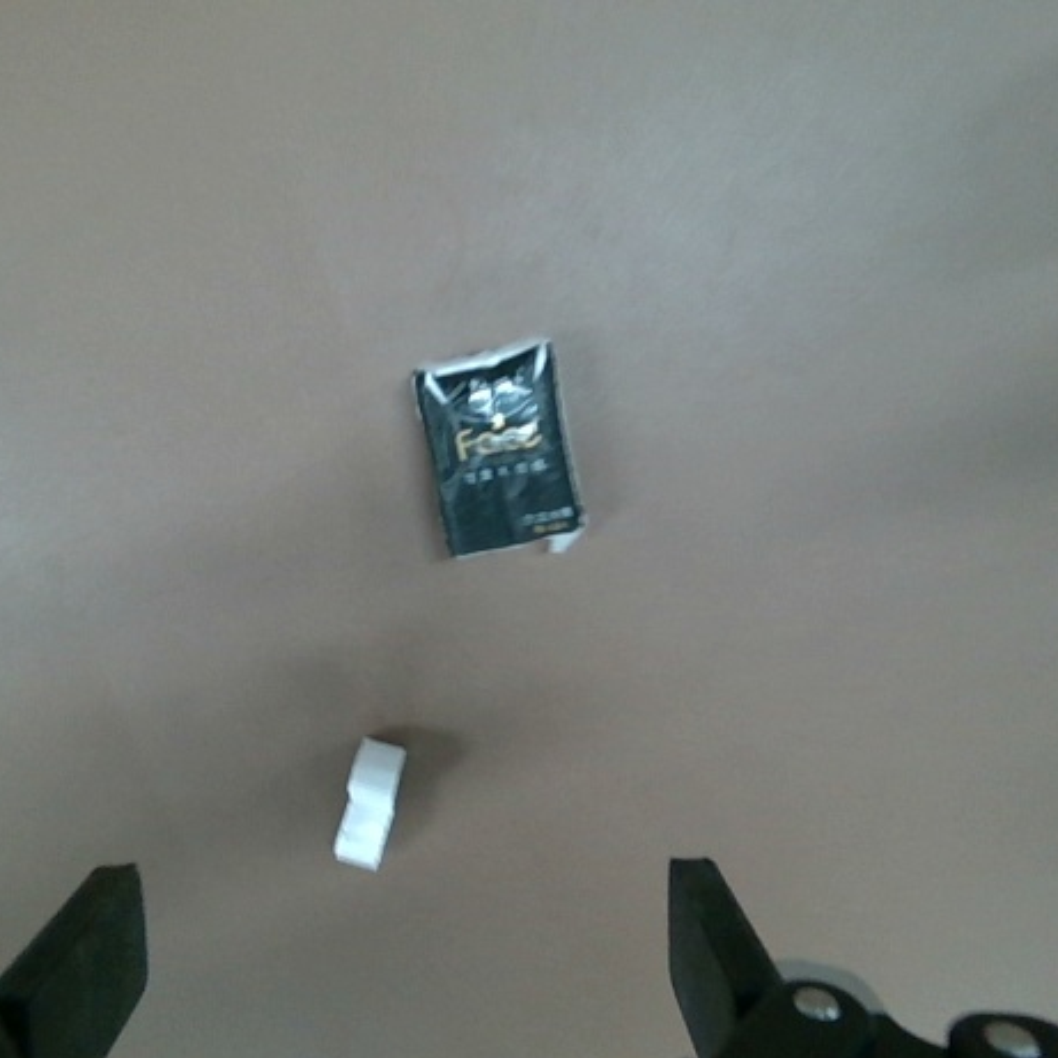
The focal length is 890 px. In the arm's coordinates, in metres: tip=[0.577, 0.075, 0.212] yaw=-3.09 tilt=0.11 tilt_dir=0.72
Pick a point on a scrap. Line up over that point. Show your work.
Scrap: at (372, 804)
Where the gripper would land: (477, 607)
Error right in the picture ≈ -0.040 m
Error up in the picture ≈ -0.071 m
Picture right, in the arm's axes = (cos(yaw), sin(yaw)) = (cos(-3.09), sin(-3.09)) = (-0.999, -0.052)
Picture up, in the arm's axes = (-sin(yaw), cos(yaw)) = (0.052, -0.999)
Move = error right × picture right + error up × picture up = -0.040 × (-0.999, -0.052) + (-0.071) × (0.052, -0.999) = (0.036, 0.073) m
Target = tip + move = (0.577, 0.075) + (0.036, 0.073) = (0.613, 0.148) m
Length of the move = √(0.036² + 0.073²) = 0.081 m
Lined up before the move (within 0.02 m)? 0.081 ≥ 0.02, so no
